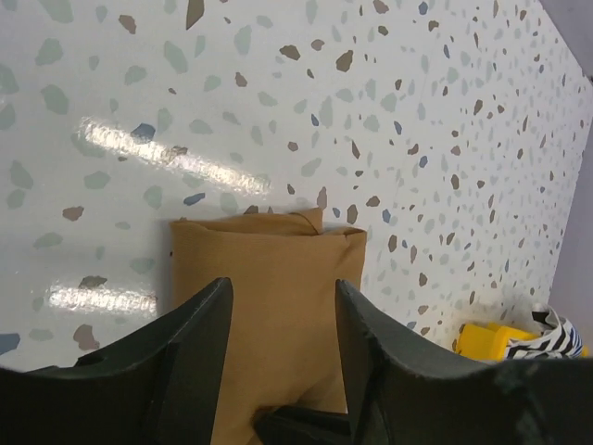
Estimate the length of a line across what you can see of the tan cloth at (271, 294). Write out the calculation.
Actual size ≈ 15.0 cm
Edges: (265, 215), (281, 405)
Apparent size = √((281 − 265)² + (405 − 215)²) = 191 px
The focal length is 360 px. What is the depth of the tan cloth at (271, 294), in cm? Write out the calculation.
Depth = focal length × actual size ÷ apparent size = 360 × 15.0 ÷ 191 = 28.3 cm
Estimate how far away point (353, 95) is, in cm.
33.0
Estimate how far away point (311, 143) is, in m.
0.309
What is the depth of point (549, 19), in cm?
54.0
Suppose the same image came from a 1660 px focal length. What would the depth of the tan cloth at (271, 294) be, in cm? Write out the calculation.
Depth = focal length × actual size ÷ apparent size = 1660 × 15.0 ÷ 191 = 130.4 cm
